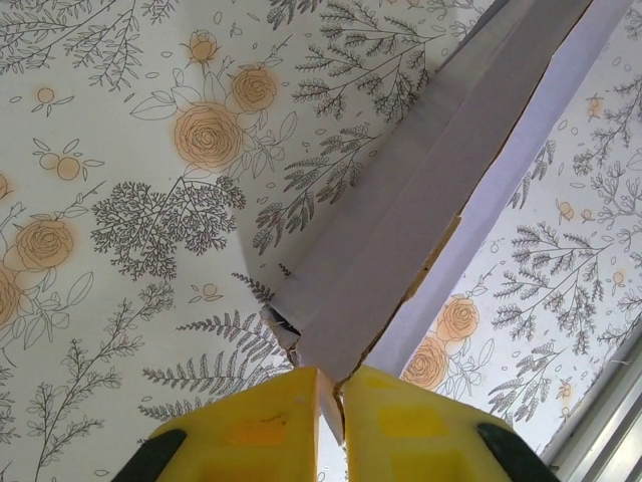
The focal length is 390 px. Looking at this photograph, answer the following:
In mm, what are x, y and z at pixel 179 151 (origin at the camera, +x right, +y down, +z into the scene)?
(-85, -53, 229)

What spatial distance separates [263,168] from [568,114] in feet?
0.779

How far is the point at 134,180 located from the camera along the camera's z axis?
0.729 feet

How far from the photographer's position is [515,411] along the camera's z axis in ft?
0.876

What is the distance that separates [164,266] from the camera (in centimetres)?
22.2

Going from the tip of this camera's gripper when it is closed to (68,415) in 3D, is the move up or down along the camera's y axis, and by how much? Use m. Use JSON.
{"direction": "down", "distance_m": 0.058}

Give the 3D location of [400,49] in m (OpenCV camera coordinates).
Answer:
(0.053, -0.132, 0.267)

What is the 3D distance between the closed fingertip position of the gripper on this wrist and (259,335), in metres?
0.146

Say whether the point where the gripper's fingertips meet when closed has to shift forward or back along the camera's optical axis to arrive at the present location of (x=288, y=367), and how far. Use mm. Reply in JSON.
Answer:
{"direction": "forward", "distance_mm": 141}

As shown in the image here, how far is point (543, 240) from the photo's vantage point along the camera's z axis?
28.3 cm

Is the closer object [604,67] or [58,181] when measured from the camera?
[58,181]

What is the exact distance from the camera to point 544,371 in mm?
275

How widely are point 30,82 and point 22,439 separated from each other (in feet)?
0.623

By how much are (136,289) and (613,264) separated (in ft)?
1.101

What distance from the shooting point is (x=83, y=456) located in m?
0.206

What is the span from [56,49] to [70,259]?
11.8cm

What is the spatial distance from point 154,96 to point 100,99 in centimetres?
2.9

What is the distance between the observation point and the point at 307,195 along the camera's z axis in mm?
245

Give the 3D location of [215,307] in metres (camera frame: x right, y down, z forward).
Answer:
(-0.064, 0.038, 0.227)

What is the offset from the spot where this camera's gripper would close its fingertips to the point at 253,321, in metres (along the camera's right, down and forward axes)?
(-0.044, 0.013, 0.138)

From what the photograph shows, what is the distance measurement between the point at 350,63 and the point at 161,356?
216mm

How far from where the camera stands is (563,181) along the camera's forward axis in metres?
0.291

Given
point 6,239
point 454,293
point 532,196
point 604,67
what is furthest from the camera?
point 604,67

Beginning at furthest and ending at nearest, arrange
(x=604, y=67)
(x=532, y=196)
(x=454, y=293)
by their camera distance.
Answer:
(x=604, y=67) > (x=532, y=196) > (x=454, y=293)

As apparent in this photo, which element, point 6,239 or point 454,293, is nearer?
point 6,239

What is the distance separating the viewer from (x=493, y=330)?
10.55 inches

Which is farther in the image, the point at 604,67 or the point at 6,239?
the point at 604,67
